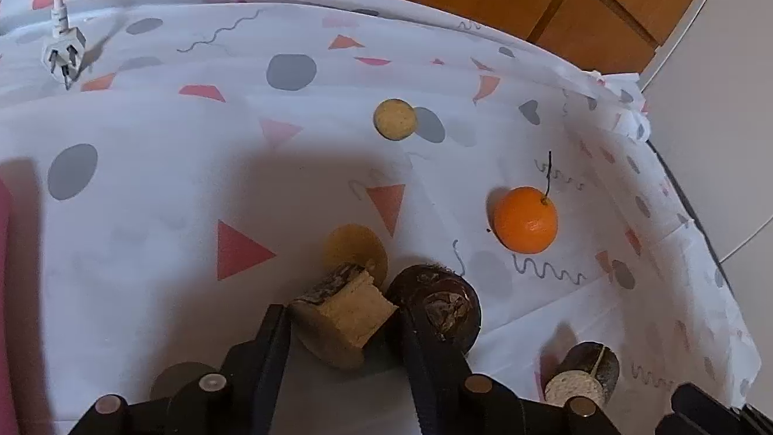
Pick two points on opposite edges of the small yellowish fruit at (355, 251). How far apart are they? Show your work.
True size ~ 2.7 cm
Edge pixels: (325, 241), (387, 262)
Size in the image = sqrt((387 - 325)**2 + (262 - 241)**2) = 65 px
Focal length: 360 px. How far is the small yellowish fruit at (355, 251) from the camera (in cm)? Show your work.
Distance from the camera = focal length * true size / size in the image = 360 * 2.7 / 65 = 15.0 cm
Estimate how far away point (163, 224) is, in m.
0.138
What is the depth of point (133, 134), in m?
0.151
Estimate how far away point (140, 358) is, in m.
0.105
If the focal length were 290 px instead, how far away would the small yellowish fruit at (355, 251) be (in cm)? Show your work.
Distance from the camera = focal length * true size / size in the image = 290 * 2.7 / 65 = 12.0 cm
